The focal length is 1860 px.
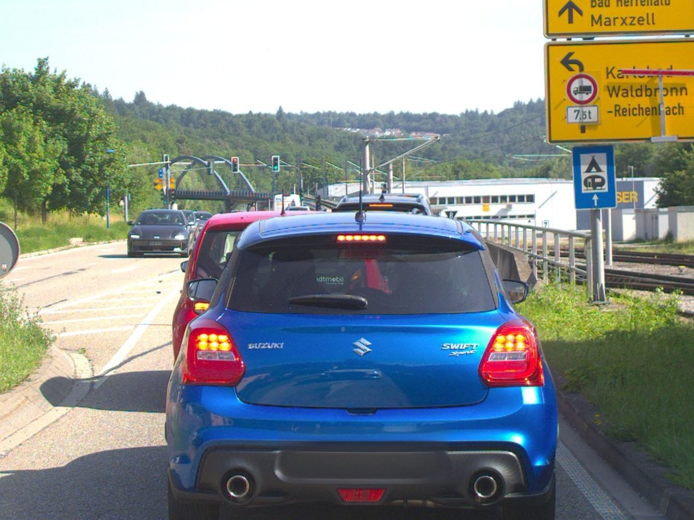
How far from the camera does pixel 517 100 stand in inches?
875

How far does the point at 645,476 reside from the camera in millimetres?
10289

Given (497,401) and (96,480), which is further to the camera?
(96,480)

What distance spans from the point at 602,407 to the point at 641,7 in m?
9.68

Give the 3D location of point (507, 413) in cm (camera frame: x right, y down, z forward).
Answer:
(68, 65, 792)

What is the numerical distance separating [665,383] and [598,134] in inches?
337

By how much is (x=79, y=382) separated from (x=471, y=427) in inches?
321

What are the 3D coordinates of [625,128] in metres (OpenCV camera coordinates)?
(3.24, -1.53, 21.84)

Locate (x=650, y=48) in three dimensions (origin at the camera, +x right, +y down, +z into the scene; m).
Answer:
(3.53, -2.45, 21.81)

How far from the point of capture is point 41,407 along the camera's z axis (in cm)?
1326

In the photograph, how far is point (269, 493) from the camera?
319 inches

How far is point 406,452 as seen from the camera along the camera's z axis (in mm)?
7869

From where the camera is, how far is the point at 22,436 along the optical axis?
40.1 ft

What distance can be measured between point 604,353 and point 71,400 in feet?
16.6

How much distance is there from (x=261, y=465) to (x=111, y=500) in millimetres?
2037

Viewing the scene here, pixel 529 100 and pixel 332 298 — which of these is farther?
pixel 529 100

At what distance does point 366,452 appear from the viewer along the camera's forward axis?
787cm

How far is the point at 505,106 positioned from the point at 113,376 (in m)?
7.30

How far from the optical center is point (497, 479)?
7.85m

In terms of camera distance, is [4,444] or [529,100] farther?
[529,100]

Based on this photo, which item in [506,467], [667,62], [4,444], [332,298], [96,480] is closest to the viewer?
[506,467]

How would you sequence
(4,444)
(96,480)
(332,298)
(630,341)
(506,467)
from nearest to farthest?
1. (506,467)
2. (332,298)
3. (96,480)
4. (4,444)
5. (630,341)

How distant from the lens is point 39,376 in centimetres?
1451
